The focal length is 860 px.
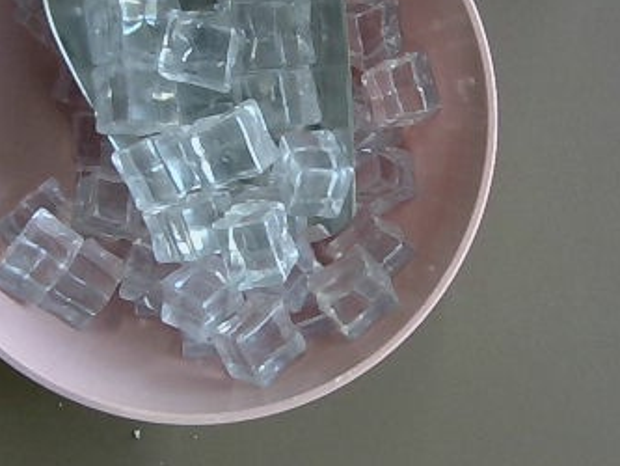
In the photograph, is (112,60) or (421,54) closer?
(112,60)

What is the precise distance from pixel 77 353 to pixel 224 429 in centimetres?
9.7

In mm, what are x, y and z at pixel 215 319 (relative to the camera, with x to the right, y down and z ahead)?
(-33, 30, 304)

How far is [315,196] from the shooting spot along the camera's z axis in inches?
11.56

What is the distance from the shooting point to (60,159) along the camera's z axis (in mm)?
359

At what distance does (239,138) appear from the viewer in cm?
28.6

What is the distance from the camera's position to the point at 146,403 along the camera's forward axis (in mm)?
293

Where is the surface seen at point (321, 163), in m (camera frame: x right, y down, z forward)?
(0.004, -0.024, 0.291)

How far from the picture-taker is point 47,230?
314 millimetres

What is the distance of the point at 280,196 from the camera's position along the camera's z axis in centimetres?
29.4

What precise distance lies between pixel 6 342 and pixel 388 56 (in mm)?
170

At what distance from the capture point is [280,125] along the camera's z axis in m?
0.293

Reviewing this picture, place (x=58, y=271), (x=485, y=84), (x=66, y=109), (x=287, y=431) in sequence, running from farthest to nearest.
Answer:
(x=287, y=431) → (x=66, y=109) → (x=58, y=271) → (x=485, y=84)

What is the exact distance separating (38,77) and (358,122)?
13.0cm

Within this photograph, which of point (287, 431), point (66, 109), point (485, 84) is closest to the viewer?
point (485, 84)

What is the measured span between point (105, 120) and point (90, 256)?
5.6 centimetres

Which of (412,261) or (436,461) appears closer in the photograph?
(412,261)

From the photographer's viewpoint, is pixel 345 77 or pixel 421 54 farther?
pixel 421 54

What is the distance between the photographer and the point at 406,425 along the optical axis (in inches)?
15.21

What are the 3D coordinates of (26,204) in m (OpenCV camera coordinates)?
(-0.108, -0.011, 0.331)

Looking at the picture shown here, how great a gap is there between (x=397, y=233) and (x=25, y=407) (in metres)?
0.182

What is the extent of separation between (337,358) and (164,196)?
0.082 m

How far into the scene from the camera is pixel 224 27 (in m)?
0.288
